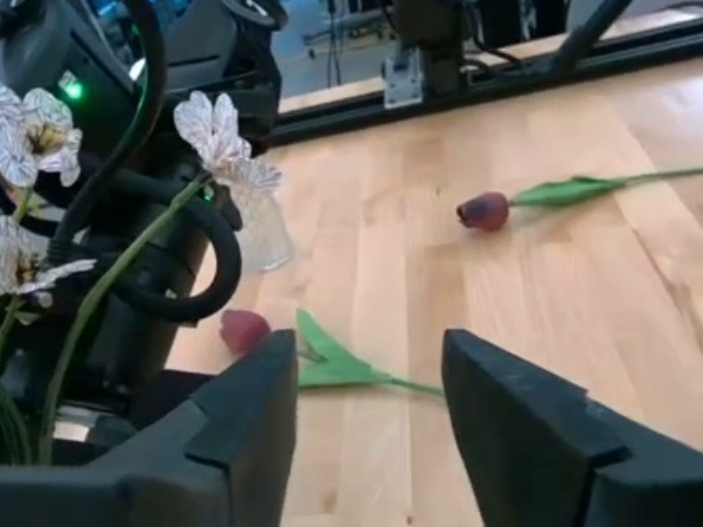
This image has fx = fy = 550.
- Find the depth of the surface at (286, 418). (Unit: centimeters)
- approx. 8.8 centimeters
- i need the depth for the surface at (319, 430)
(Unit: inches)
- approx. 14.8 inches
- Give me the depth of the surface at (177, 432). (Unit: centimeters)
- approx. 6.5 centimeters
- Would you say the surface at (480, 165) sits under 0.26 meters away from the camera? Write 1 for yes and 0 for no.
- 0
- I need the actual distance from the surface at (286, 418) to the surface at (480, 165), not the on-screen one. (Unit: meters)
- approx. 0.546 meters
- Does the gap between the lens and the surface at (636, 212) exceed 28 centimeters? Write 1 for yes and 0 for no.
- 1
